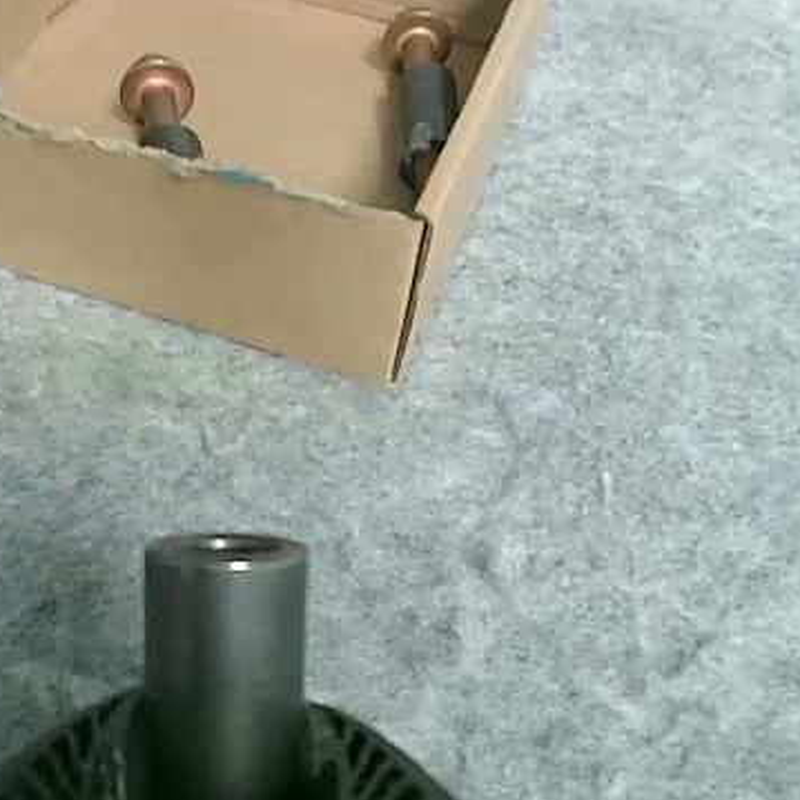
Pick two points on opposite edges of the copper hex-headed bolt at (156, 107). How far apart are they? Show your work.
True size ≈ 1.9 cm
Endpoints: (126, 112), (192, 103)
Apparent size = √((192 − 126)² + (112 − 103)²) = 67 px
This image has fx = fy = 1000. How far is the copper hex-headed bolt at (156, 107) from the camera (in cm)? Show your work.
Depth = focal length × true size ÷ apparent size = 1000 × 1.9 ÷ 67 = 28.4 cm
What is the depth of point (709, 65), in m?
0.32
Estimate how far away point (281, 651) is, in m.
0.12
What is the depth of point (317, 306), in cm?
22.6
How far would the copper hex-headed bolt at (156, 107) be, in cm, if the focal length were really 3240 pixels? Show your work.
Depth = focal length × true size ÷ apparent size = 3240 × 1.9 ÷ 67 = 91.9 cm
